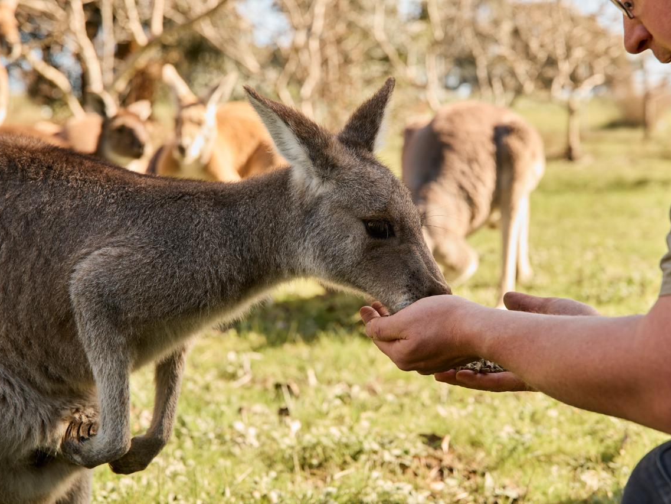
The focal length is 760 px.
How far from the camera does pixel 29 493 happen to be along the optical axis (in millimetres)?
2781

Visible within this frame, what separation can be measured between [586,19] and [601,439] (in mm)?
20780

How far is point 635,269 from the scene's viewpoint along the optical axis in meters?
8.17

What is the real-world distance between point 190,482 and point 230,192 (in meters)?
1.32

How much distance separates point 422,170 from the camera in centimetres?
714

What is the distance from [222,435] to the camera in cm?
396

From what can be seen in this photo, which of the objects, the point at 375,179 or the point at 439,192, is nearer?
the point at 375,179

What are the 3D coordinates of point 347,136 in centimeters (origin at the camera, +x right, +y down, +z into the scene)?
(5, -50, 326)

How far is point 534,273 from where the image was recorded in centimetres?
824

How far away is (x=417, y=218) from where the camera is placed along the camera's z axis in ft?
9.98

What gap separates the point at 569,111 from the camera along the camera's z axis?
80.8ft

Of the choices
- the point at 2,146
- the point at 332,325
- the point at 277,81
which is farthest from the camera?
the point at 277,81

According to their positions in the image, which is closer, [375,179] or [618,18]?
[375,179]

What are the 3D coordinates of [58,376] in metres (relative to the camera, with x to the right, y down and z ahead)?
(-1.00, 0.44, 2.76)

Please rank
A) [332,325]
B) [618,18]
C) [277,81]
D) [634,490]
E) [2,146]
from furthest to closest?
[618,18] → [277,81] → [332,325] → [2,146] → [634,490]

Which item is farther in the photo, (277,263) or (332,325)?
(332,325)

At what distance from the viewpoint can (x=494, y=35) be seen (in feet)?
77.7

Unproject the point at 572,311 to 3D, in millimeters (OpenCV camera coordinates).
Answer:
(712, 177, 2270)

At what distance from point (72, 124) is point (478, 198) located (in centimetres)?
469

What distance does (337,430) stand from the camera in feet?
12.8

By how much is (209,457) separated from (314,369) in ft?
4.94

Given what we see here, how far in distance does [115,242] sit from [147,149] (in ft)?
19.1

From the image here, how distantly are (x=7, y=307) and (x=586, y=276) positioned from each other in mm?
6373
